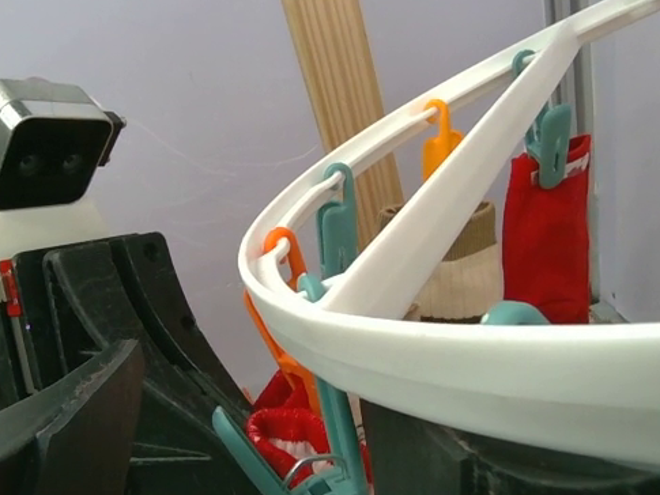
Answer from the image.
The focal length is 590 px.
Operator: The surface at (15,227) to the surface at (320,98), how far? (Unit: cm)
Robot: 25.2
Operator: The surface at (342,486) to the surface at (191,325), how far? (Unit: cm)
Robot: 8.6
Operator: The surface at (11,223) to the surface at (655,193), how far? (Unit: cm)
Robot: 61.3
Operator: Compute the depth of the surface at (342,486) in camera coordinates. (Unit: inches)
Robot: 6.4
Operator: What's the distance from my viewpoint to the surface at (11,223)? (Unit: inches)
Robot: 8.0
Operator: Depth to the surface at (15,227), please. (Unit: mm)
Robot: 204
